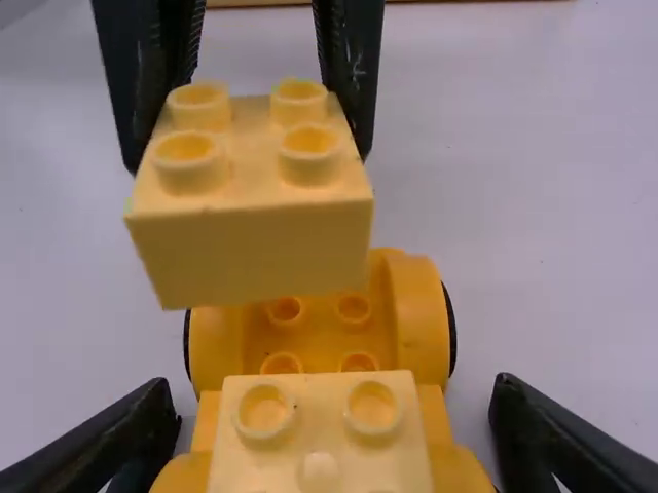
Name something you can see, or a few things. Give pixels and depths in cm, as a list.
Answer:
- orange chassis (414, 318): 8.5 cm

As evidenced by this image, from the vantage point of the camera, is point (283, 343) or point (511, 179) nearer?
point (283, 343)

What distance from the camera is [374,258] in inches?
3.99

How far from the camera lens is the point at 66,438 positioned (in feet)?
0.216

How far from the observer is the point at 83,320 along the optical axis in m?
0.124

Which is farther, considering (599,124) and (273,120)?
(599,124)

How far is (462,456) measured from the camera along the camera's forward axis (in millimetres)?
67

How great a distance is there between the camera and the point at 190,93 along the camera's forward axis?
6.9 cm

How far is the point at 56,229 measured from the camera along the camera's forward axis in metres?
0.155

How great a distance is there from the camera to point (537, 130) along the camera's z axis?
0.197 meters

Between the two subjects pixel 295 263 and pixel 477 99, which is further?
pixel 477 99

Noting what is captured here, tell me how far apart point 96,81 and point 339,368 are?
0.261m

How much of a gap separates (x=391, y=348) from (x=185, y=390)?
2.29 inches

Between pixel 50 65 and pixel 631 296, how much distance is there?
0.353 meters

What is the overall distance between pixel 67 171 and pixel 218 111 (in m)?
0.155

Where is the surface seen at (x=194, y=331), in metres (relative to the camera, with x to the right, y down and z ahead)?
(-0.028, 0.017, 0.085)

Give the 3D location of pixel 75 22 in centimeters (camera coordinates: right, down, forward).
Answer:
(-21.7, -19.5, 34.0)

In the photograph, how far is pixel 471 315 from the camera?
122 millimetres
